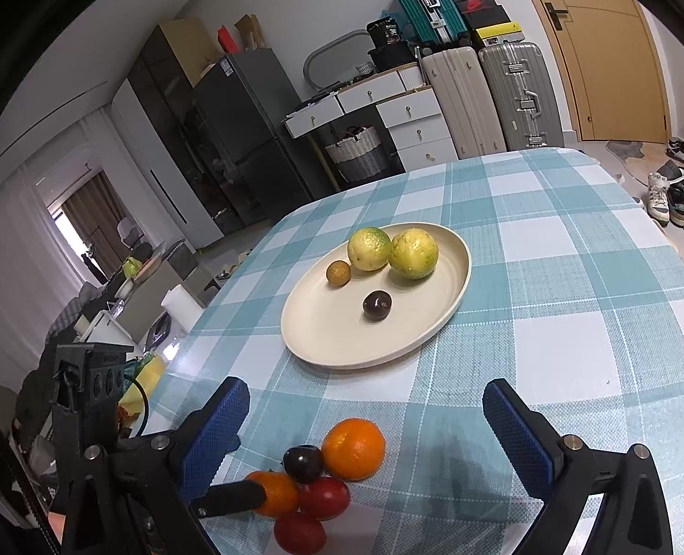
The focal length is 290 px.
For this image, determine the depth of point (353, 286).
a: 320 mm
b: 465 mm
a
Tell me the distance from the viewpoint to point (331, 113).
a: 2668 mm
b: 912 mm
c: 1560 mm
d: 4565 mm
c
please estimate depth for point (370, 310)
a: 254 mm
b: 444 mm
a
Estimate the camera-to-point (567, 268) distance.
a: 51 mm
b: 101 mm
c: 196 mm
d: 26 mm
c
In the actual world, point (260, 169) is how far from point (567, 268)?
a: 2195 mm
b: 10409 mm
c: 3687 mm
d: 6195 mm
a
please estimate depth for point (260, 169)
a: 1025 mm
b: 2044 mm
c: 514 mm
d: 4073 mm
b
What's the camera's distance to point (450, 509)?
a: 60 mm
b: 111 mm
b
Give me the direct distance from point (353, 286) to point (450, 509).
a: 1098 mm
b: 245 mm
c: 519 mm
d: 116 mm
b
